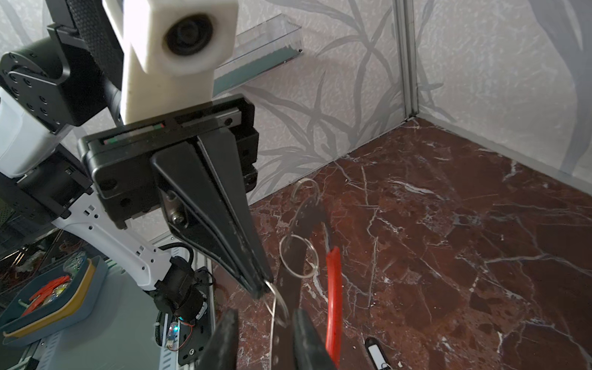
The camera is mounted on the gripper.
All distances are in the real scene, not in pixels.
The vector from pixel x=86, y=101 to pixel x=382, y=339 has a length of 486 mm.
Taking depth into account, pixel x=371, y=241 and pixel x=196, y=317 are 401 mm apart.
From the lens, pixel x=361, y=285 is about 499 mm away.
